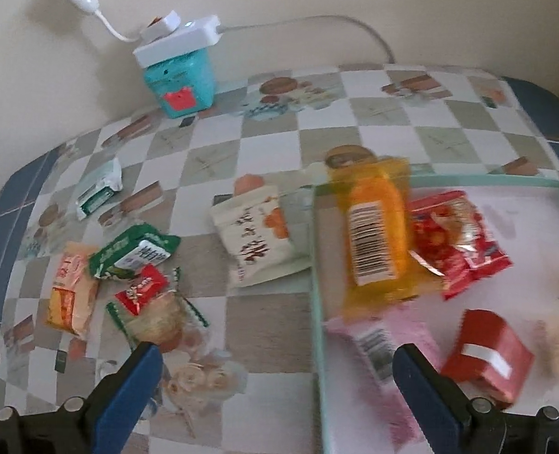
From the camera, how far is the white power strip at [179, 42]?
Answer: 283 mm.
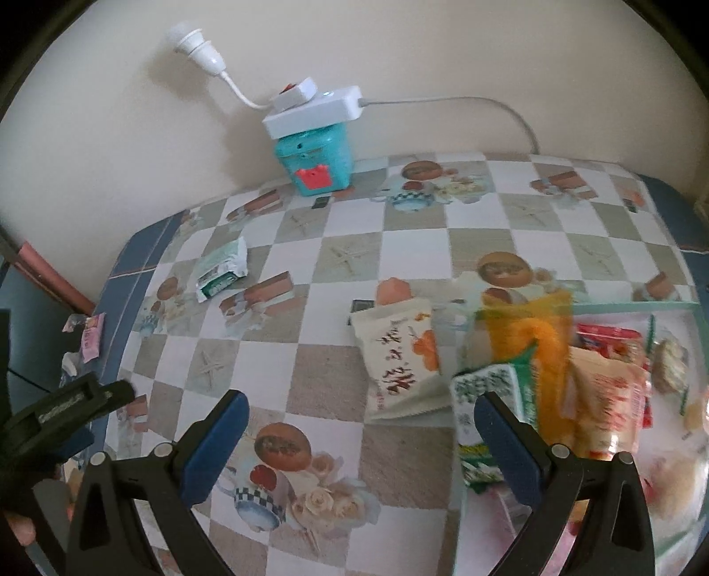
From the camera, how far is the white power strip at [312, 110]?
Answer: 232 mm.
